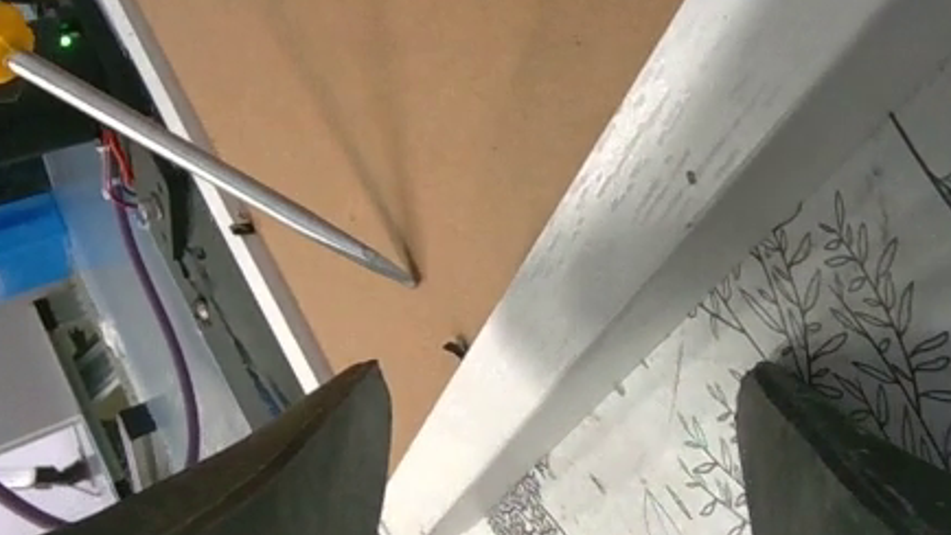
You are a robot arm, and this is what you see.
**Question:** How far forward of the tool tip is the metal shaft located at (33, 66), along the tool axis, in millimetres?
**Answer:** 69 mm

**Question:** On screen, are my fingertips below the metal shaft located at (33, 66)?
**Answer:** yes

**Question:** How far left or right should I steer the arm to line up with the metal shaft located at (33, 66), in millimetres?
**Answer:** left 106 mm

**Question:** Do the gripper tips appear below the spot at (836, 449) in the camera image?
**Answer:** no

